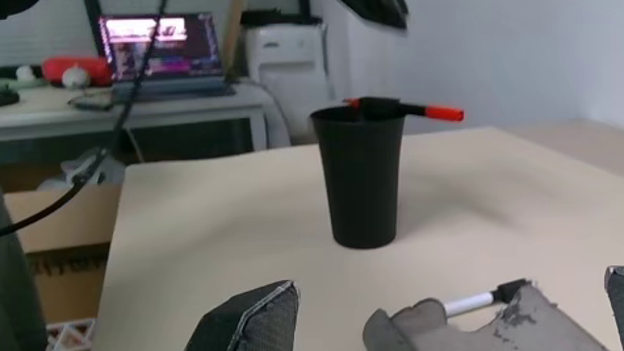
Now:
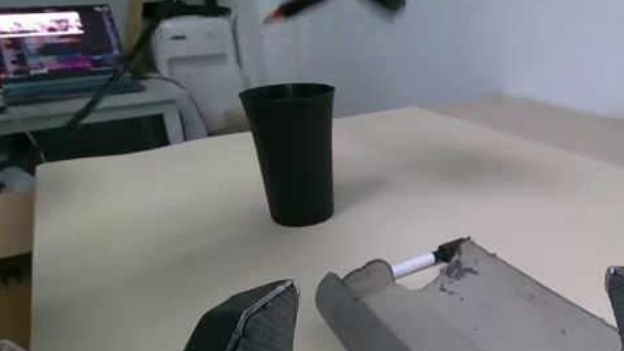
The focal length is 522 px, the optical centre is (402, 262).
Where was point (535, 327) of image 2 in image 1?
out of view
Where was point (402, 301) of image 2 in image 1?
[452, 345]
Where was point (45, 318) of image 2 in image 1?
[108, 324]
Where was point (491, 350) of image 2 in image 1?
out of view
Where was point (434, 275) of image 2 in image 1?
[489, 317]
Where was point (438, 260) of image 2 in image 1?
[496, 301]
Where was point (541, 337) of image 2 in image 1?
out of view
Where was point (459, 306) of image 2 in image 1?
out of view
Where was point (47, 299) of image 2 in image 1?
[113, 304]
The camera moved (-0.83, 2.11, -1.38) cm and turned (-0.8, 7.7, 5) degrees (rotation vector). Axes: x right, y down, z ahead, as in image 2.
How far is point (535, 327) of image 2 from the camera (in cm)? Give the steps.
Match in image 1: out of view, so can't triangulate
Estimated depth ≈ 30.7 cm
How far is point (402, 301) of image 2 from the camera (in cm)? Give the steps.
Match in image 1: (452, 345)
Lens distortion: small
Corrected for the turn = (452, 345) rotated by (0.8, -7.7, -5) degrees = (388, 336)
Disparity in y = 336 - 301 = 35 px
Pixels from centre = 336 - 262 = 74 px
Depth = (focal length × move down - pixels from centre × move ahead) / disparity = (522 × 2.11 - 74 × (-1.38)) / 35 = (1101.42 - (-102.12)) / 35 = 1203.54 / 35 = 34.4 cm
